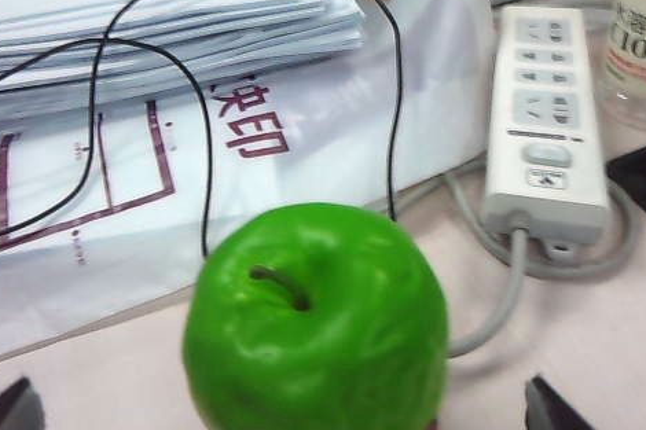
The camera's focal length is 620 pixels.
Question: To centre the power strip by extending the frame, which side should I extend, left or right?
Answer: right

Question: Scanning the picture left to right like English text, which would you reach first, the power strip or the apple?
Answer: the apple

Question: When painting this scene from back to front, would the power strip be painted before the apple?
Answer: yes

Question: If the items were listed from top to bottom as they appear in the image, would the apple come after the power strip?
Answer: yes

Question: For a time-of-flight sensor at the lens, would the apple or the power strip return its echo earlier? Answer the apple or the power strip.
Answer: the apple

